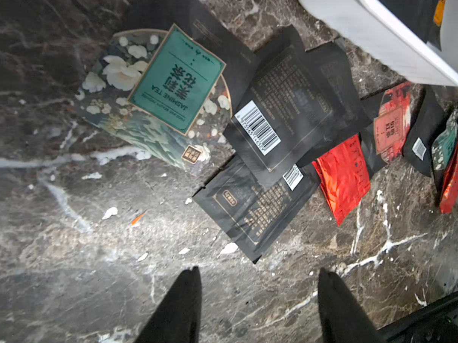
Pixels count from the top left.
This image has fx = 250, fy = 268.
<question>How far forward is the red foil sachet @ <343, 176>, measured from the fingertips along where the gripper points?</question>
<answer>About 12.9 cm along the axis.</answer>
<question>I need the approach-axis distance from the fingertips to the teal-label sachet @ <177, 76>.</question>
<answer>Looks like 8.7 cm.</answer>
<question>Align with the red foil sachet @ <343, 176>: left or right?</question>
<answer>Right.</answer>
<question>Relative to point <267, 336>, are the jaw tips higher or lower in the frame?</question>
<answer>In the frame, the jaw tips appear higher than point <267, 336>.</answer>
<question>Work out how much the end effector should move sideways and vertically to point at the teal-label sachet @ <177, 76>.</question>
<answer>Correction is 5.2 cm to the left and 5.1 cm up.</answer>
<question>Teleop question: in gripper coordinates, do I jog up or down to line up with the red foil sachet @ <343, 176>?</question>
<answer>In the end effector's frame, pointing straight at the red foil sachet @ <343, 176> requires the gripper to move down.</answer>
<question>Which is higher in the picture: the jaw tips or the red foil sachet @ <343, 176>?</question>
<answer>The red foil sachet @ <343, 176> is higher in the picture.</answer>
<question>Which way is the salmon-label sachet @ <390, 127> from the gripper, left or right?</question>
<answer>right</answer>
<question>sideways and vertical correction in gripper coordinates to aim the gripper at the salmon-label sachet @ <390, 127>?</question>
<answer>The in-plane displacement from the gripper axis to the salmon-label sachet @ <390, 127> amounts to 13.4 cm to the right and 2.5 cm down.</answer>
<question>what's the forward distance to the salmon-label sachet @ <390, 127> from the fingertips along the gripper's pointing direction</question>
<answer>18.6 cm along the approach axis.</answer>
